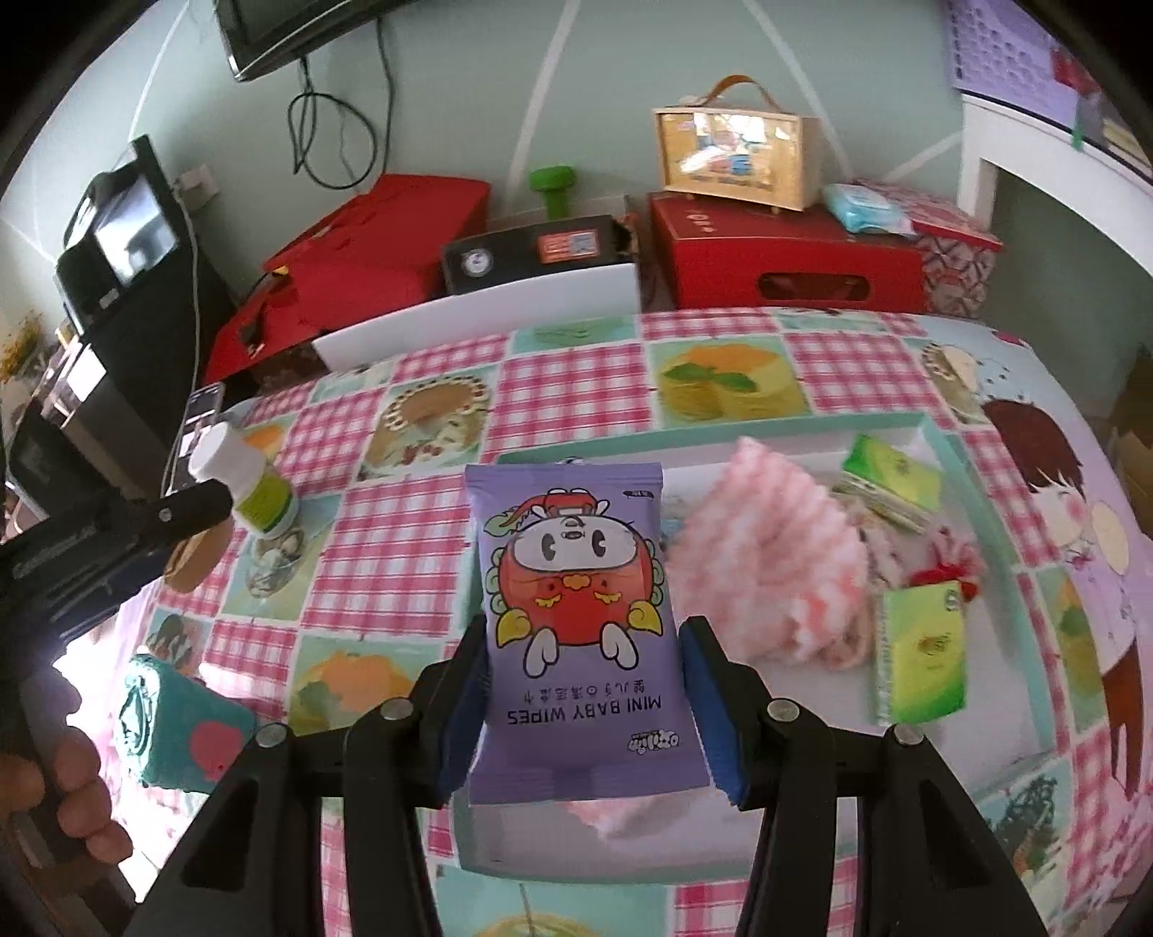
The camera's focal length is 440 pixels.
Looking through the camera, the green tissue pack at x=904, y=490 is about 19.8cm away.
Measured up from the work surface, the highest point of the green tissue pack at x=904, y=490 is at 2.9cm.
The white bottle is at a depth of 28.7cm.
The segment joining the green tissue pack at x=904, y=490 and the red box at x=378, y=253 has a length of 54.0cm.
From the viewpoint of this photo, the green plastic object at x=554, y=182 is 51.2cm away.
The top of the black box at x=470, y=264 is 7.8cm above the work surface.
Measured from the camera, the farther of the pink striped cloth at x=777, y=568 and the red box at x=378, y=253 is the red box.
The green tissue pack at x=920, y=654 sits 14.6cm from the camera.
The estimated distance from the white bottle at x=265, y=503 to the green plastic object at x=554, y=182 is 55.9cm.
